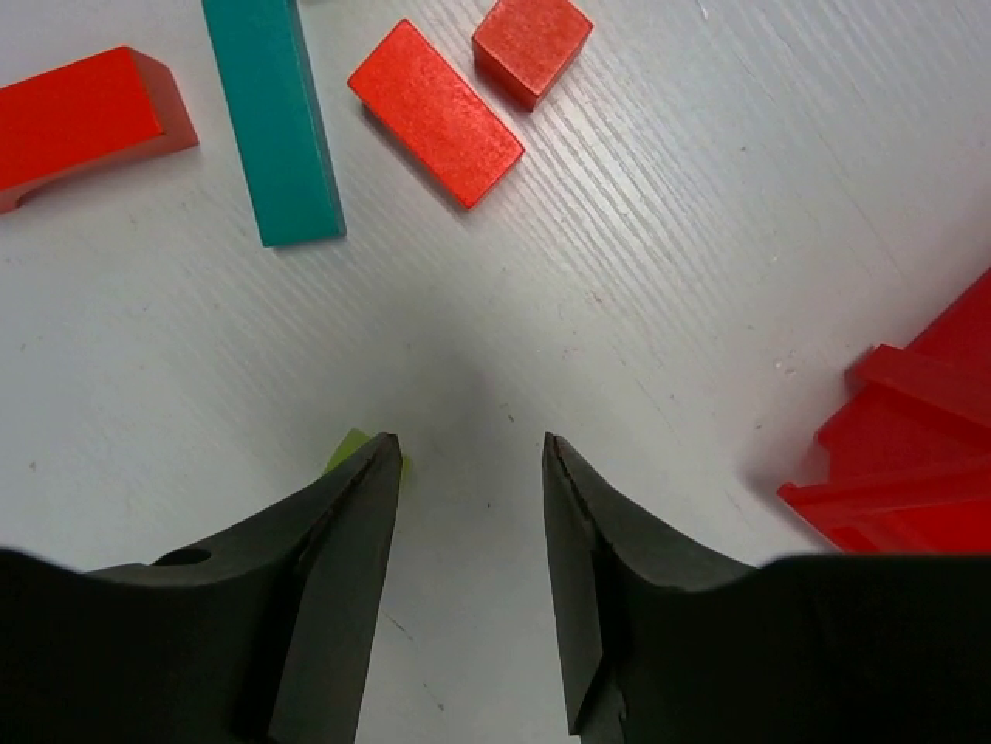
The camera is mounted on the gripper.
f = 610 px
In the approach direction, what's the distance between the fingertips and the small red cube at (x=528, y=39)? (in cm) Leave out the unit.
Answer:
9.9
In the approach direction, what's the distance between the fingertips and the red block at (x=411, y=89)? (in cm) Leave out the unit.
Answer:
9.2
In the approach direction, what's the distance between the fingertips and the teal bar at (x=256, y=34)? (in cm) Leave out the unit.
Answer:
11.1
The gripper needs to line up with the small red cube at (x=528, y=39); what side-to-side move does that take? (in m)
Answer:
right 0.015
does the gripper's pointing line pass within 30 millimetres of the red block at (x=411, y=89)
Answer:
no
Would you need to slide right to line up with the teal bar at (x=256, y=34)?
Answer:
no
